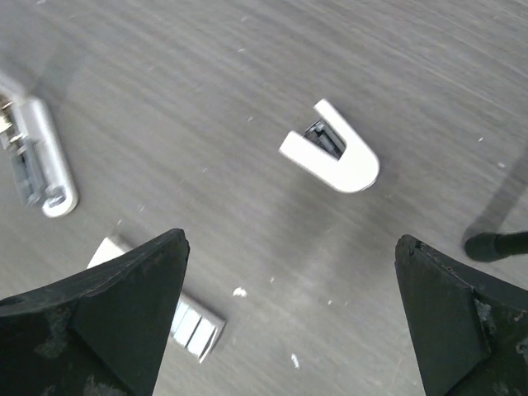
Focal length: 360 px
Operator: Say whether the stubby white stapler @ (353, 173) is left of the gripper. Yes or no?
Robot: No
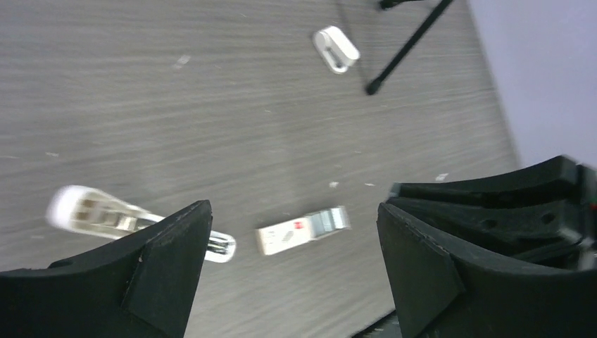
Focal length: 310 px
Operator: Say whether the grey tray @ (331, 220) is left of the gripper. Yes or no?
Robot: No
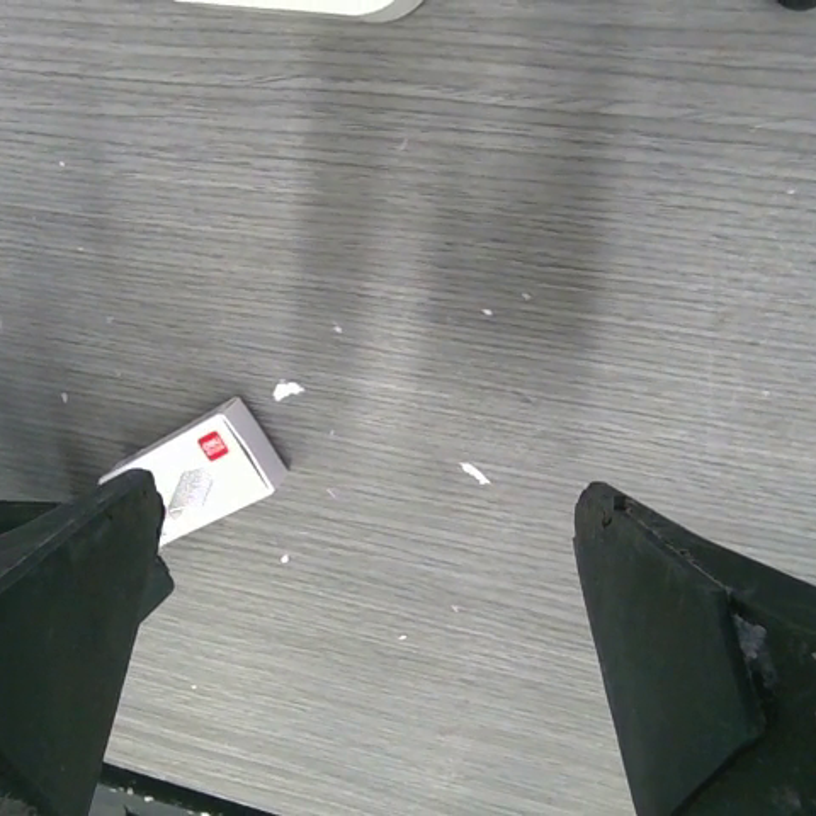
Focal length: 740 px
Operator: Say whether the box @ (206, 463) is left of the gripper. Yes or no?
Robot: Yes
